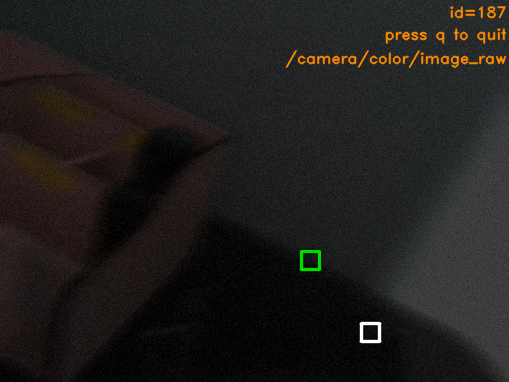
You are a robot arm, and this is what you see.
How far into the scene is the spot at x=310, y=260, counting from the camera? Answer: The camera is 447 mm from the spot at x=310, y=260.
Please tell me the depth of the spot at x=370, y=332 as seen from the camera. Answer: 133 mm or so.
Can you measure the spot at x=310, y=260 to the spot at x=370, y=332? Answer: About 317 mm apart.
